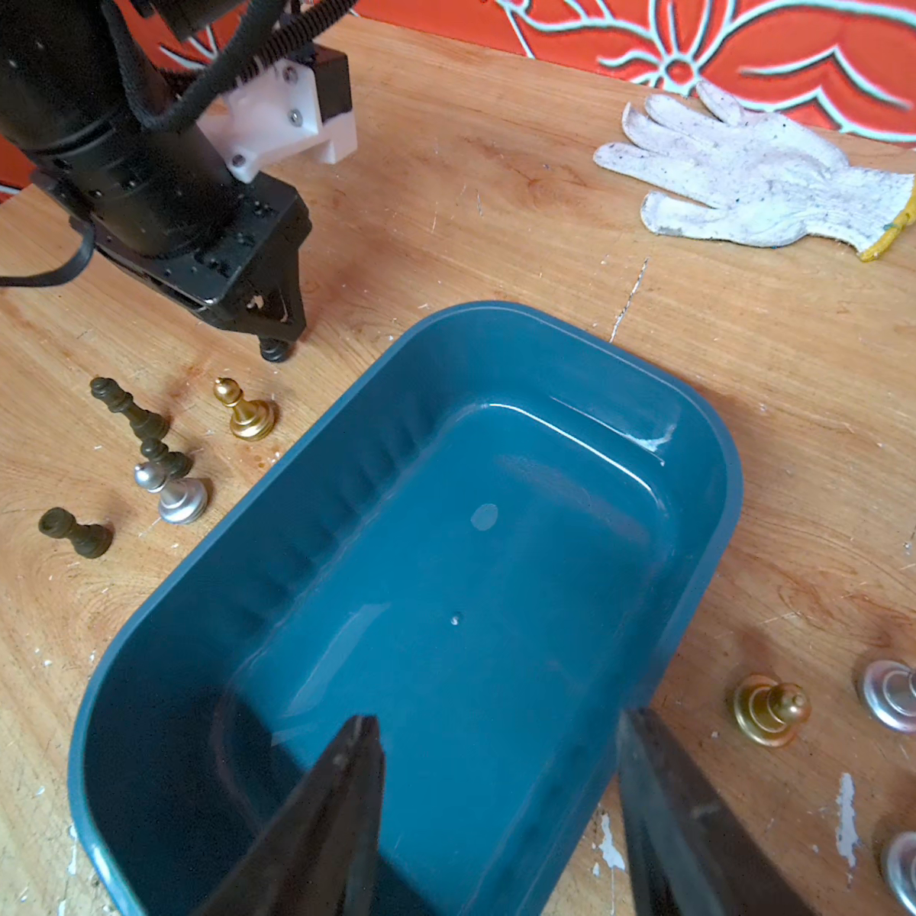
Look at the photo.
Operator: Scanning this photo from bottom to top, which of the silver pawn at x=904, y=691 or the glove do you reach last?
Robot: the glove
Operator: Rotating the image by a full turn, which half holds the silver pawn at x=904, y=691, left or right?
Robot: right
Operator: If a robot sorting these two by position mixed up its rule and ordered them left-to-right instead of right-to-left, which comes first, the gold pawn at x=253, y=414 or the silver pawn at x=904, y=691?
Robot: the gold pawn
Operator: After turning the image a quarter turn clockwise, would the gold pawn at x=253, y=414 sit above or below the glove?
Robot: above
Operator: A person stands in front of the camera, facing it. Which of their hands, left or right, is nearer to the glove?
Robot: left
